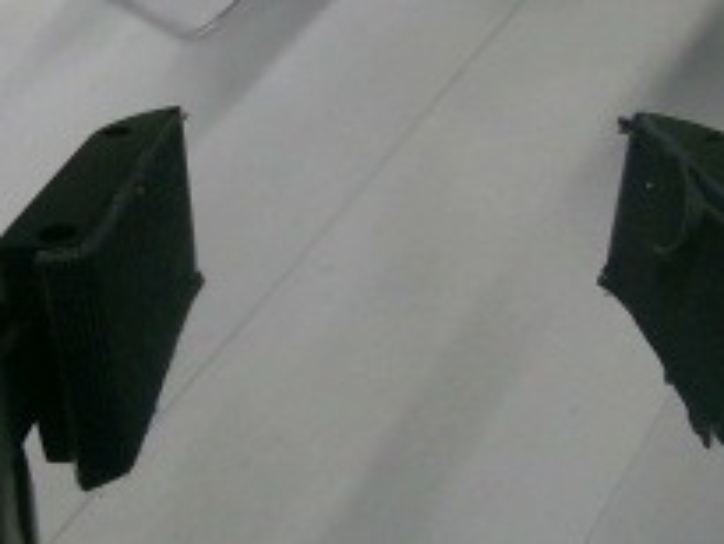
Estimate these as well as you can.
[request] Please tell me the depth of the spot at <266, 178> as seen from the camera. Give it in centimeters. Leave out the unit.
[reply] 21.0
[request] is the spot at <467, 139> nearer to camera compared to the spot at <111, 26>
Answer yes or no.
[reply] Yes.
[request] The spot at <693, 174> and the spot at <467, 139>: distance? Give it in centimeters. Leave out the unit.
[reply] 12.3
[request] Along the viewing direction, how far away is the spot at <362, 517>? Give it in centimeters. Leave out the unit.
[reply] 16.6
